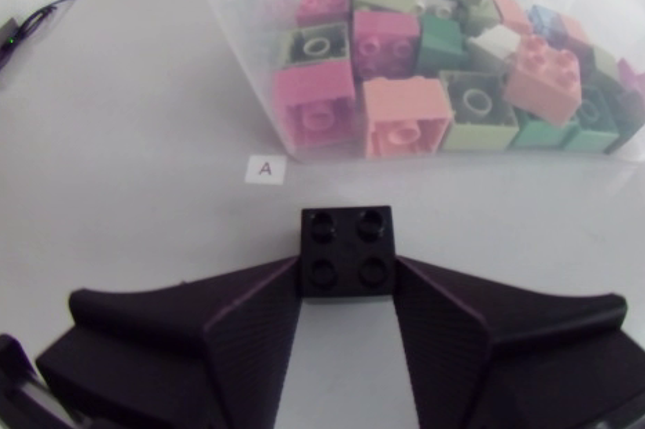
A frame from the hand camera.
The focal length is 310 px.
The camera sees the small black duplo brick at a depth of 10.0 cm.
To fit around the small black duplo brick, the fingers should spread 3.1 cm.
